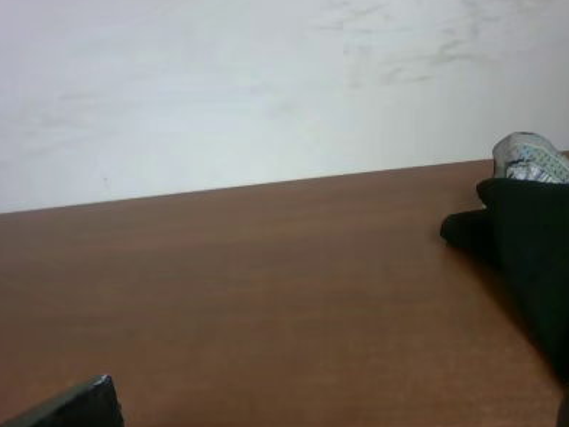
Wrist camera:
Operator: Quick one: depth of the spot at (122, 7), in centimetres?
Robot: Roughly 57.1 cm.
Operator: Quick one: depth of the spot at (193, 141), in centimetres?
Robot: Roughly 63.6 cm.
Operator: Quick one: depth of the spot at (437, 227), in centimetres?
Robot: Roughly 46.6 cm.
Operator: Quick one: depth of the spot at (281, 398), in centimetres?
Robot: Roughly 31.3 cm.
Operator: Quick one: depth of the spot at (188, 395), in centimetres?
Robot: Roughly 33.3 cm.
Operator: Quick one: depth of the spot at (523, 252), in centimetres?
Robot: Roughly 32.7 cm.
